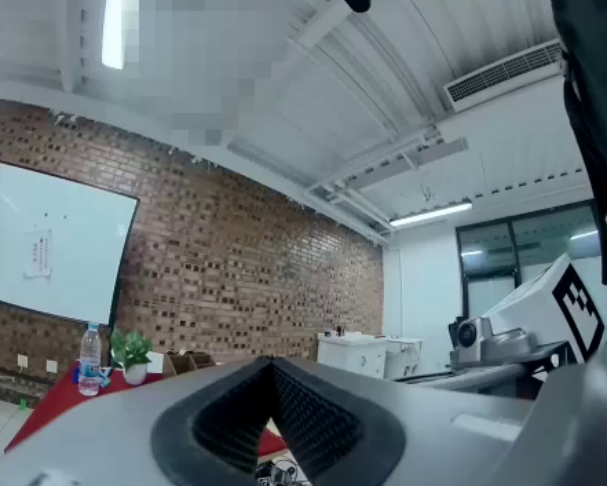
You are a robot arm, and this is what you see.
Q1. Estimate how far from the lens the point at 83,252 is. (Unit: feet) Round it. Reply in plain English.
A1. The camera is 3 feet from the point at 83,252.

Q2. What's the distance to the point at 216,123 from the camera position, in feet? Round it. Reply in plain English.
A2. 7 feet from the camera.

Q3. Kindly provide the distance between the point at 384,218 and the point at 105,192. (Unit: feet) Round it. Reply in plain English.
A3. Roughly 12 feet.

